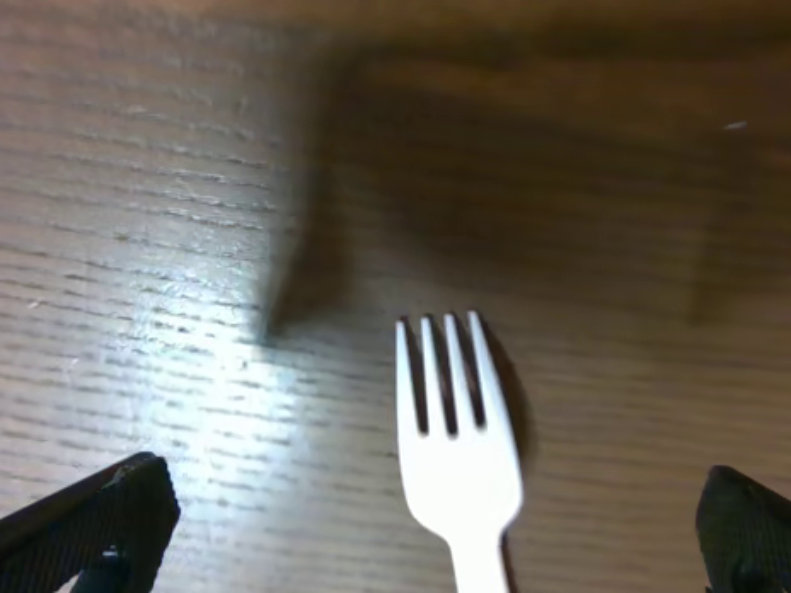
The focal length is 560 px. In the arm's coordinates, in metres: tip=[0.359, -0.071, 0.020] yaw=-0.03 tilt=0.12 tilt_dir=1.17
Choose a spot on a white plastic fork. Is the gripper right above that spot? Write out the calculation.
White plastic fork: at (457, 467)
Where the gripper would land: (422, 430)
Offset right in the image ≈ 0.007 m
Offset up in the image ≈ -0.010 m
Image right, in the arm's axes = (cos(yaw), sin(yaw)) = (cos(-0.03), sin(-0.03)) = (1.000, -0.030)
Image up, in the arm's axes = (-sin(yaw), cos(yaw)) = (0.030, 1.000)
Move = offset right × image right + offset up × image up = 0.007 × (1.000, -0.030) + (-0.010) × (0.030, 1.000) = (0.007, -0.010) m
New position = tip + move = (0.359, -0.071) + (0.007, -0.010) = (0.366, -0.081) m
Distance to move = √(0.007² + (-0.010)²) = 0.012 m
Lined up (within 0.02 m)? 0.012 < 0.02, so yes
